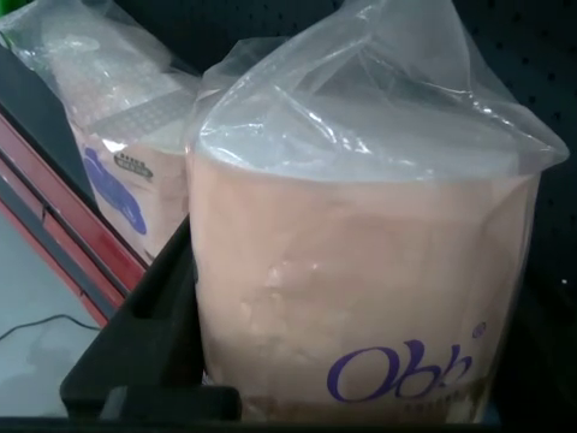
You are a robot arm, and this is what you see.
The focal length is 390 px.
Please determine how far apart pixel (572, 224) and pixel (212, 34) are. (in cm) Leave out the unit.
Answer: 54
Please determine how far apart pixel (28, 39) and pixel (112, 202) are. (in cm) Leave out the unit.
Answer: 13
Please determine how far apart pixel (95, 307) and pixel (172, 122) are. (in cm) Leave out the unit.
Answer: 105
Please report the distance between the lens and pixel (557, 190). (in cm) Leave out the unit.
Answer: 36
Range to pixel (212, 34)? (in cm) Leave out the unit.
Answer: 61
